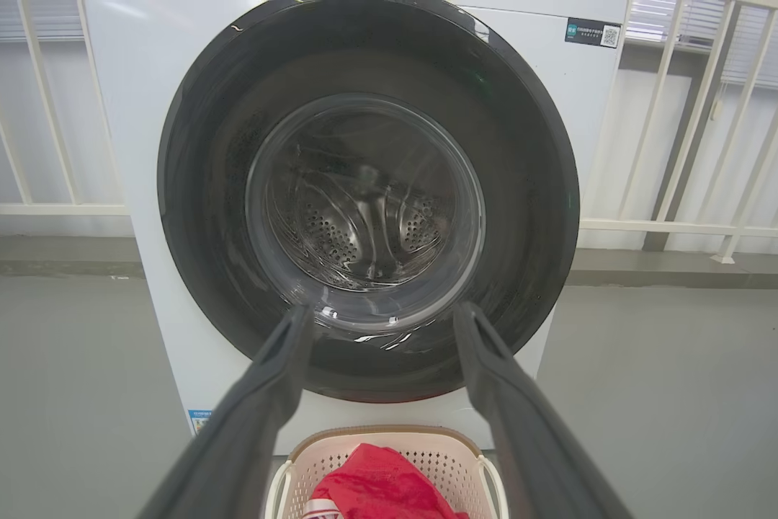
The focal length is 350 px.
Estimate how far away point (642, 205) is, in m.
1.56
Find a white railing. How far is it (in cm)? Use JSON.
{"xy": [80, 207], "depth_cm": 131.5}
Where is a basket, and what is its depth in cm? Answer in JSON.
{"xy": [444, 455], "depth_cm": 55.8}
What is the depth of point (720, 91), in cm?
131.2
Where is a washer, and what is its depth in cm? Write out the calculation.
Pixel: (355, 135)
Opposite edges: (134, 227), (576, 227)
Span in the image = 576 - 134 = 442 px
Actual span ≈ 53.6 cm
Distance = focal length · actual span / span in the image = 350 · 53.6 / 442 = 42.4 cm
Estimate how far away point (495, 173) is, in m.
0.41
